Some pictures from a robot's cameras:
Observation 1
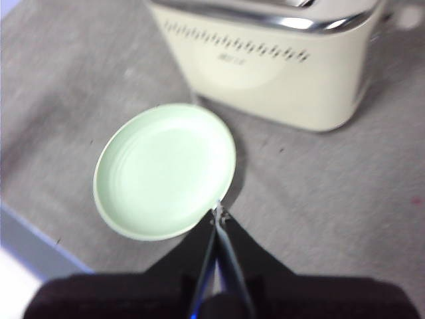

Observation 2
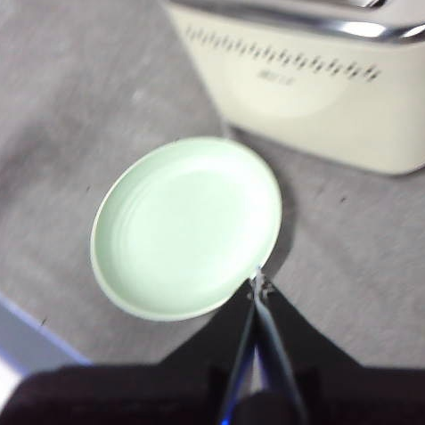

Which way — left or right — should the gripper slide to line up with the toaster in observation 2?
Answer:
right
